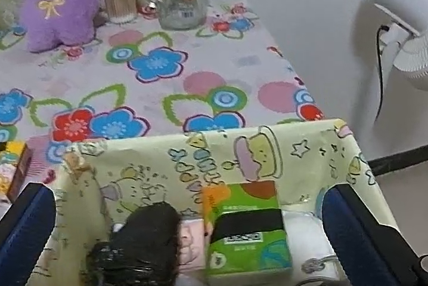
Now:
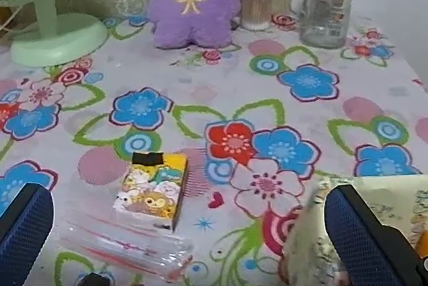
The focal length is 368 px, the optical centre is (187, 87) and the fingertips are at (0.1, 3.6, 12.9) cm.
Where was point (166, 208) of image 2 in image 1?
[1, 185]
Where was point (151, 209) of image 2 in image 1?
out of view
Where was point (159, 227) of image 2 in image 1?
out of view
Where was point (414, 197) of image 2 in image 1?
[168, 156]
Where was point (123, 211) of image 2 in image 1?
out of view
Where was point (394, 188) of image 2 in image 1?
[142, 148]
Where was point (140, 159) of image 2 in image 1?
out of view
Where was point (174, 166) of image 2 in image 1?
[13, 151]
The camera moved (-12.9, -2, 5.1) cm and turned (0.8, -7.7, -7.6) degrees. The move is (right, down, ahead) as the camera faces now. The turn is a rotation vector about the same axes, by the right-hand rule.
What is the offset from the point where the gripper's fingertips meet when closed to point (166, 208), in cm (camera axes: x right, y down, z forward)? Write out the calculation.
Match in image 1: (1, 185)
Lens distortion: too large to triangulate
Depth by eye ≈ 28.2 cm
Right of the camera ≈ -1.7 cm
Down from the camera ≈ 9.6 cm
Offset = (right, down, depth) - fingertips = (-1.7, 9.6, 28.2) - (0.1, 3.6, 12.9) = (-1.8, 6.0, 15.3) cm
Between the fingers? no
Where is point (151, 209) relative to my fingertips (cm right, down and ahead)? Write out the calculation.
Match in image 1: out of view, so can't triangulate
Depth by eye ≈ 27.9 cm
Right of the camera ≈ -2.9 cm
Down from the camera ≈ 9.6 cm
Offset = (right, down, depth) - fingertips = (-2.9, 9.6, 27.9) - (0.1, 3.6, 12.9) = (-3.0, 6.0, 15.0) cm
Between the fingers? no
